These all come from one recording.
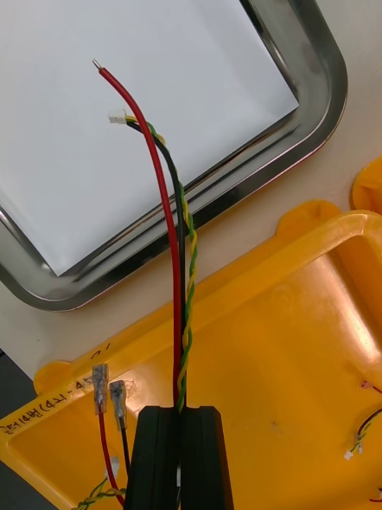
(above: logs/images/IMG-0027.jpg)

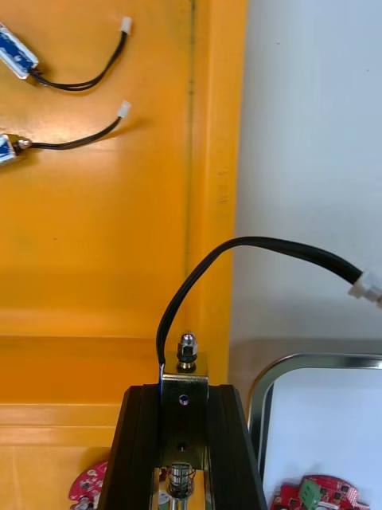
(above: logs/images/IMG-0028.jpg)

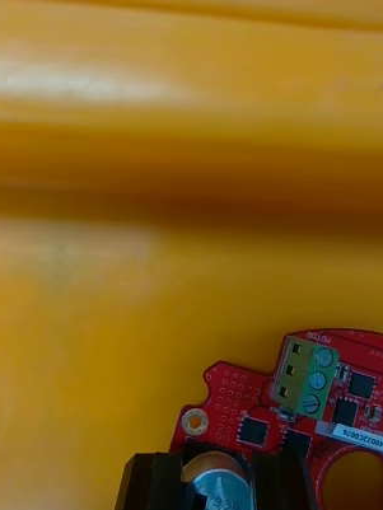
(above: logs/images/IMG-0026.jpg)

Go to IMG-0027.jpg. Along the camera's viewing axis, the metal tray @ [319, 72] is 195 millimeters out.
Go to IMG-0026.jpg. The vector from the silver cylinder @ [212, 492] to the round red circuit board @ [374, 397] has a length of 42 millimeters.
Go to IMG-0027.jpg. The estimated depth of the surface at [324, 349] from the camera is 291 millimeters.
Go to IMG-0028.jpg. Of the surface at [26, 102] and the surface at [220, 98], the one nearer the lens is the surface at [220, 98].
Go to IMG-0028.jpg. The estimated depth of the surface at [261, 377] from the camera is 215 millimeters.
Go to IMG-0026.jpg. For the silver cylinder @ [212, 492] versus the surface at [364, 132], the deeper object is the silver cylinder @ [212, 492].
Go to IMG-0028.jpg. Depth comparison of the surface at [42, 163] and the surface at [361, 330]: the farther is the surface at [361, 330].
